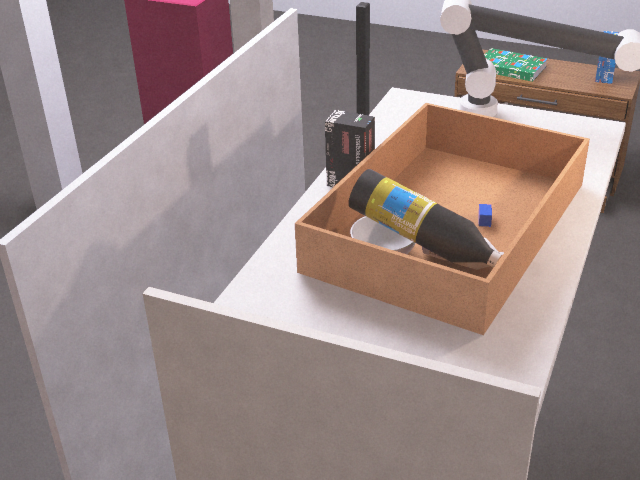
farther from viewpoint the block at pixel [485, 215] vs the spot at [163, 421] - The spot at [163, 421]
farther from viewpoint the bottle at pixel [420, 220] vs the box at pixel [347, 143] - The box
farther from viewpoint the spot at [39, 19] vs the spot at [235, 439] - The spot at [39, 19]
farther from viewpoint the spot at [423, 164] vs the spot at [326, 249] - The spot at [423, 164]
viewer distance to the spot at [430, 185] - 2.0 m
